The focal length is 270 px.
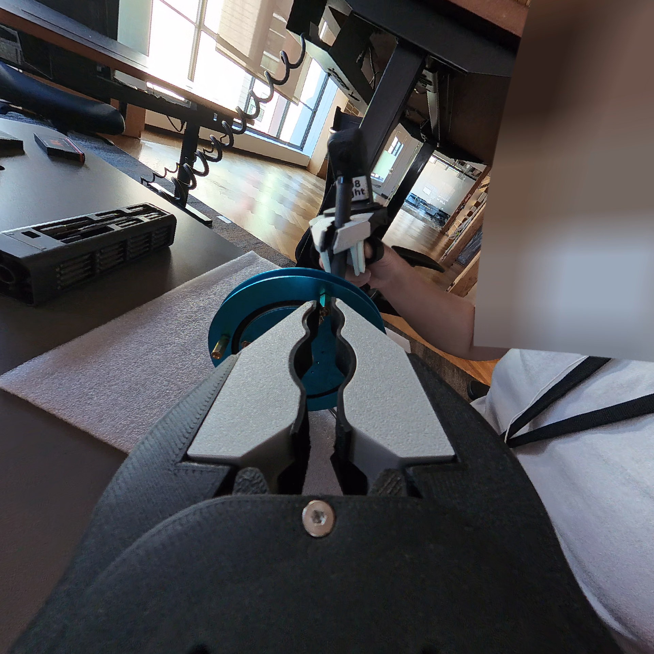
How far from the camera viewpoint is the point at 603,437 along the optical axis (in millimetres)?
231

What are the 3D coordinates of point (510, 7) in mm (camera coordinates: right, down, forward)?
(288, -503, 431)

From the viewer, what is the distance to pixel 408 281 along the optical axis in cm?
40.2

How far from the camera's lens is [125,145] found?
254.7 cm

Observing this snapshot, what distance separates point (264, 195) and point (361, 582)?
3813 millimetres

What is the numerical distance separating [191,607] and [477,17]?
2.429 feet

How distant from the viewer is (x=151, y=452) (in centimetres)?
6.5

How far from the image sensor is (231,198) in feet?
8.999

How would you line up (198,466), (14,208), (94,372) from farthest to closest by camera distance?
(14,208) → (94,372) → (198,466)

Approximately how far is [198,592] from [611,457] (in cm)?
31.0

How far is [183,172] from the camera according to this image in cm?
192.6

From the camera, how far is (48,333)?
7.46 inches

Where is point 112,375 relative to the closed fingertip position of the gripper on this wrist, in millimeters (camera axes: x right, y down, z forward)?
(-144, 47, 32)

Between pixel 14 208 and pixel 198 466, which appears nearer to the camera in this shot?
pixel 198 466

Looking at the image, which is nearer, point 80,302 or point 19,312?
point 19,312

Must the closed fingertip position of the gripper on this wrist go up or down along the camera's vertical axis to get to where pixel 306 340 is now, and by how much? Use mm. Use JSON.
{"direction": "down", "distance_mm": 19}

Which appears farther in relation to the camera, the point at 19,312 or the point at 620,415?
the point at 620,415

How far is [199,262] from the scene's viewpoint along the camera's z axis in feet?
1.117

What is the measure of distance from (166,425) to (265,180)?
4.567m

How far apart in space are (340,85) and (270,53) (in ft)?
14.560

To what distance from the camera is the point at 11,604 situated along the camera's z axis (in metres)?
0.104

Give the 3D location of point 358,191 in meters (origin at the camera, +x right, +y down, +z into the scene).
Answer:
(0.041, -0.177, 0.357)

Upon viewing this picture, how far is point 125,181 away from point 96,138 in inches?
114.81

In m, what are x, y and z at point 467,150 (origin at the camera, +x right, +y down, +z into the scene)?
(0.682, -0.855, 1.329)

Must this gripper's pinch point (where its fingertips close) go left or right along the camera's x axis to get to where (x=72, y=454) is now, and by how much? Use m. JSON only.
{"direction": "left", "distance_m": 0.135}

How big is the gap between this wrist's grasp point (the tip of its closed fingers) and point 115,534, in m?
0.121

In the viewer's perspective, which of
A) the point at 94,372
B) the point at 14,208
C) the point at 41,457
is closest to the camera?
the point at 41,457
